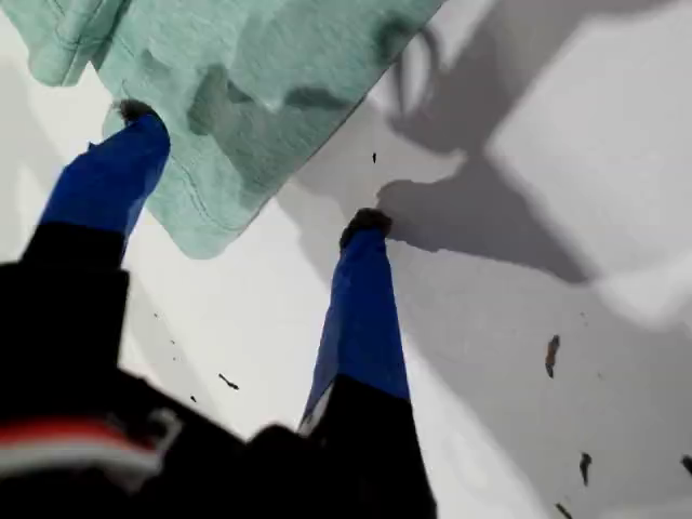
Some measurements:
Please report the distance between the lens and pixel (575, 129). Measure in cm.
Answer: 10.5
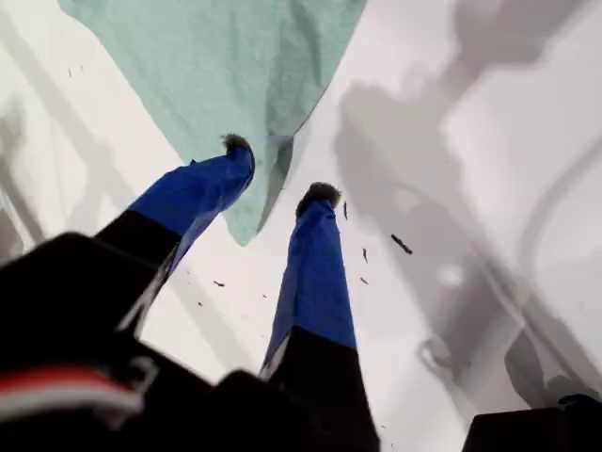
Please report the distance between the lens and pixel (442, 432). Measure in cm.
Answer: 27.8
